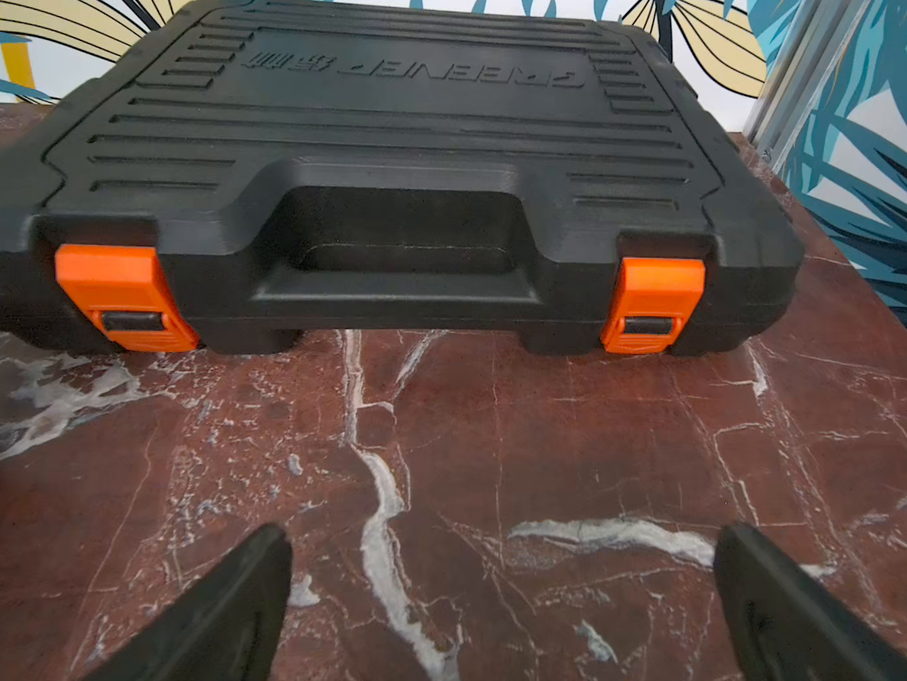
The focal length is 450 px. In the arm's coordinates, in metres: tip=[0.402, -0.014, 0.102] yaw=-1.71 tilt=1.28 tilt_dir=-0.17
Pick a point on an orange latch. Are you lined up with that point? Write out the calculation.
Orange latch: at (660, 285)
Spot straight below the gripper: (485, 643)
Gap right in the picture ≈ 0.070 m
Gap up in the picture ≈ 0.108 m
Picture right, in the arm's axes = (cos(yaw), sin(yaw)) = (cos(-1.71), sin(-1.71)) = (-0.139, -0.990)
Picture up, in the arm's axes = (-sin(yaw), cos(yaw)) = (0.990, -0.139)
Move = gap right * picture right + gap up * picture up = 0.070 * (-0.139, -0.990) + 0.108 * (0.990, -0.139) = (0.097, -0.084) m
New position = tip + move = (0.402, -0.014) + (0.097, -0.084) = (0.499, -0.098) m
Length of the move = sqrt(0.097^2 + (-0.084)^2) = 0.128 m
Lined up (within 0.02 m)? 0.128 >= 0.02, so no
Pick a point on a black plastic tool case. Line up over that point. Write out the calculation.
Black plastic tool case: at (361, 167)
Spot straight below the gripper: (485, 643)
Gap right in the picture ≈ -0.065 m
Gap up in the picture ≈ 0.150 m
Picture right, in the arm's axes = (cos(yaw), sin(yaw)) = (cos(-1.71), sin(-1.71)) = (-0.139, -0.990)
Picture up, in the arm's axes = (-sin(yaw), cos(yaw)) = (0.990, -0.139)
Move = gap right * picture right + gap up * picture up = -0.065 * (-0.139, -0.990) + 0.150 * (0.990, -0.139) = (0.158, 0.044) m
New position = tip + move = (0.402, -0.014) + (0.158, 0.044) = (0.560, 0.030) m
Length of the move = sqrt(0.158^2 + 0.044^2) = 0.164 m
Lined up before moving (within 0.02 m)? 0.164 >= 0.02, so no
